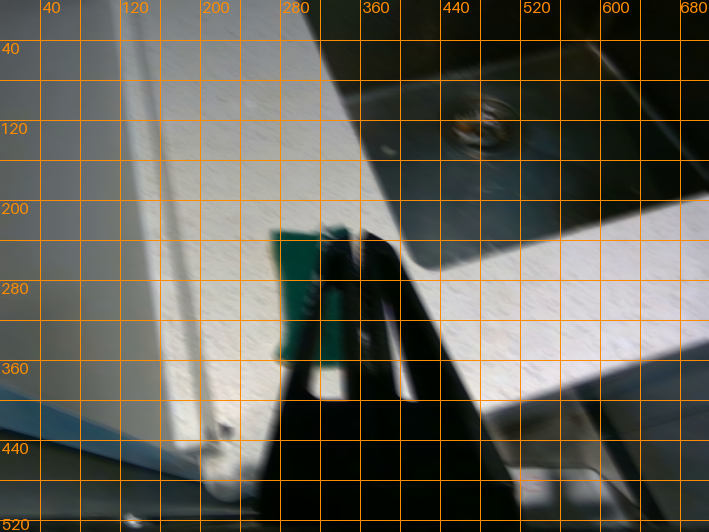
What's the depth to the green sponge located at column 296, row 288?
32.2 cm
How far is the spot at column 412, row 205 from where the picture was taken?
63.3 cm
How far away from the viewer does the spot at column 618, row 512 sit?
84.6 cm
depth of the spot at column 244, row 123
38.7 cm
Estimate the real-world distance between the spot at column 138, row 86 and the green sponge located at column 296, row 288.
23.1 cm
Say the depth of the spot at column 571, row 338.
32.6 cm
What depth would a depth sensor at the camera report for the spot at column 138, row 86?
39.1 cm
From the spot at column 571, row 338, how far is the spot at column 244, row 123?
29.0 cm
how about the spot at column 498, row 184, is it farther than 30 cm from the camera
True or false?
true
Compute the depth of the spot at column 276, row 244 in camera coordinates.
33.4 cm
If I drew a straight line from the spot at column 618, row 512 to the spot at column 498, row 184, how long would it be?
61.6 cm
